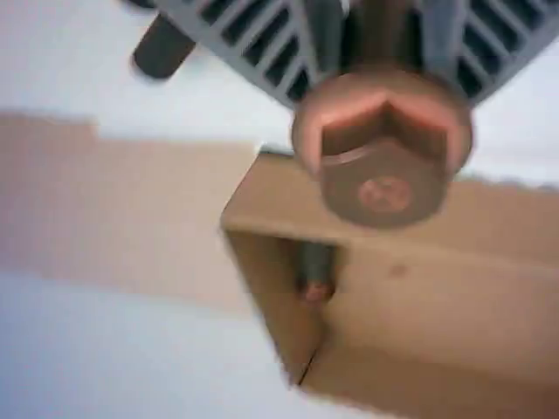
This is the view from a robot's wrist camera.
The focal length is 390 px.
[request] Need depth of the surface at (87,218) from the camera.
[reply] 33.7 cm
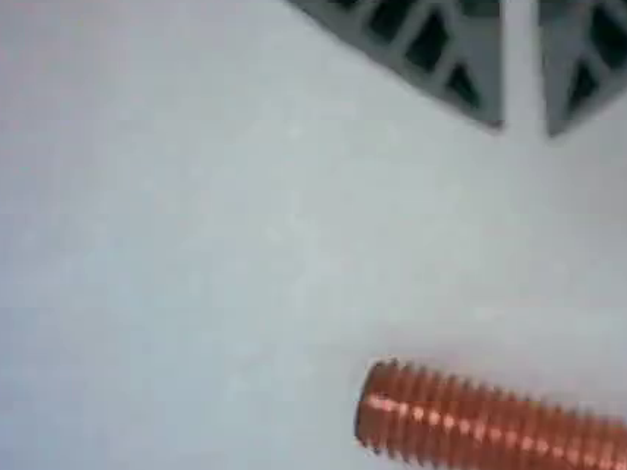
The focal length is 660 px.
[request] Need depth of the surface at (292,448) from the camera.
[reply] 15.6 cm
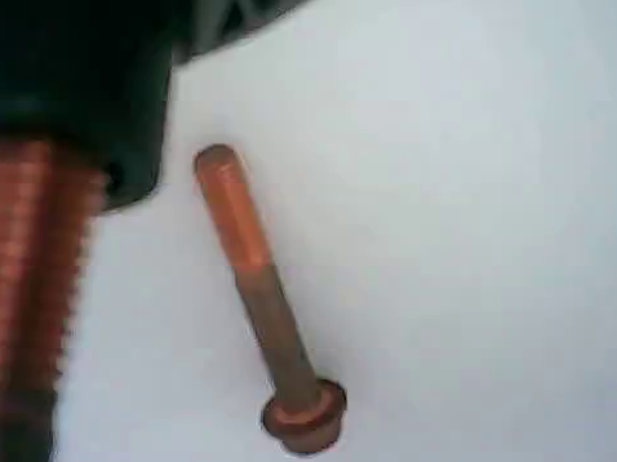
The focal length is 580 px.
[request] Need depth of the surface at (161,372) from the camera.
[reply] 23.8 cm
